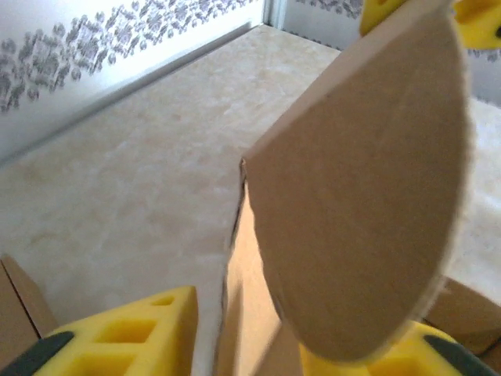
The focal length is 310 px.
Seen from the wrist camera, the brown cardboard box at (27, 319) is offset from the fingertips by 14.3 centimeters to the left.
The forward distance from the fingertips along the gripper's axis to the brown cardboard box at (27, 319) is 7.0 centimeters.
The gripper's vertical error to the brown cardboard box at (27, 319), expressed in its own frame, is 8.9 centimeters down.
